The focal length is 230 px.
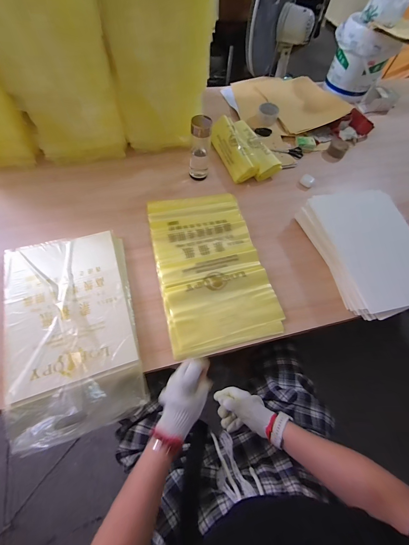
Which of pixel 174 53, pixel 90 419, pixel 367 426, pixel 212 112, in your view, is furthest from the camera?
pixel 367 426

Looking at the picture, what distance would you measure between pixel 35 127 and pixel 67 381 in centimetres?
75.0

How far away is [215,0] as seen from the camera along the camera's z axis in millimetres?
570

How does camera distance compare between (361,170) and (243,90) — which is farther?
(243,90)

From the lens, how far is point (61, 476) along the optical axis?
40.97 inches

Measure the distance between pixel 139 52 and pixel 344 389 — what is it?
183.5 cm

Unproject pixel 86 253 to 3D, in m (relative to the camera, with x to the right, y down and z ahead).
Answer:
(-0.322, -0.052, 0.626)

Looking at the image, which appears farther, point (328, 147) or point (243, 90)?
point (243, 90)

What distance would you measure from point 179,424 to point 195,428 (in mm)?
180

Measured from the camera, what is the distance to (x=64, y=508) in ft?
3.281

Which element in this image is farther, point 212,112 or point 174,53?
point 212,112

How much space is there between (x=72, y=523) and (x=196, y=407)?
45.41 inches

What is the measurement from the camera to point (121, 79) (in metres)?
0.677

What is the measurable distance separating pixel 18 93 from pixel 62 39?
19.5 centimetres

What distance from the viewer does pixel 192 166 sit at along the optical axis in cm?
80.5

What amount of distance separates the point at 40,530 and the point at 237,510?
119.1 centimetres

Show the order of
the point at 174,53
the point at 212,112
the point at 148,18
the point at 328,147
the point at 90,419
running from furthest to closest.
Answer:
the point at 212,112 → the point at 328,147 → the point at 174,53 → the point at 148,18 → the point at 90,419

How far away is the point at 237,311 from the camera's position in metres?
0.595

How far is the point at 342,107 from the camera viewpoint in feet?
3.149

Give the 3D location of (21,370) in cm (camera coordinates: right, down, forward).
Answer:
(-38.8, 20.8, 48.9)

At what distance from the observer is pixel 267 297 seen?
2.025ft

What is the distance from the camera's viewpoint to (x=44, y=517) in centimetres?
98.5

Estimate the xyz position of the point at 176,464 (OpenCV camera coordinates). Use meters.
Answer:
(-0.057, 0.385, 0.462)
